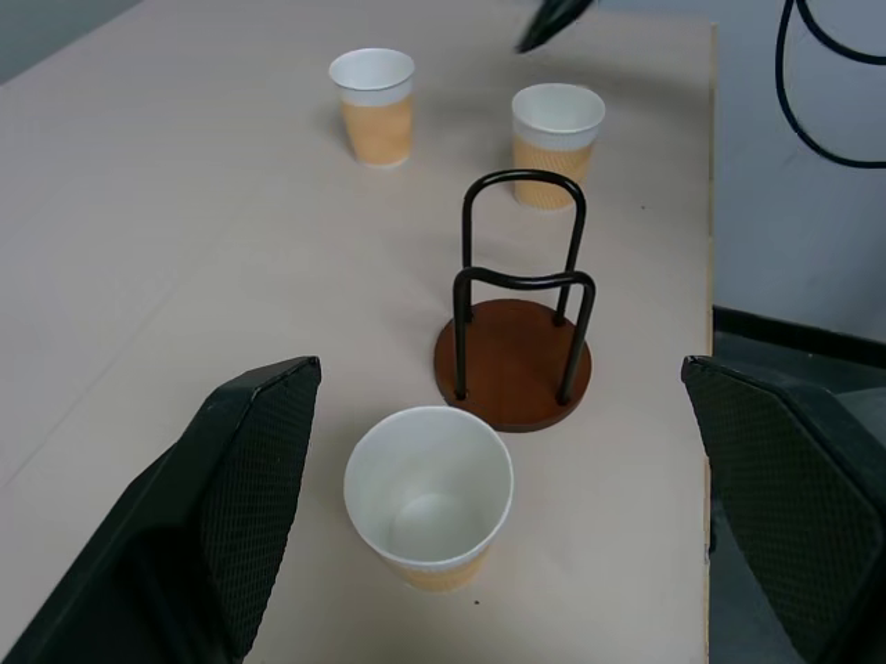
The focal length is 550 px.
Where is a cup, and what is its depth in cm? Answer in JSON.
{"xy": [429, 476], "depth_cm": 28.8}
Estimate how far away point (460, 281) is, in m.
0.267
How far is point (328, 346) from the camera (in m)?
0.377
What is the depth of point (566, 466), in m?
0.323
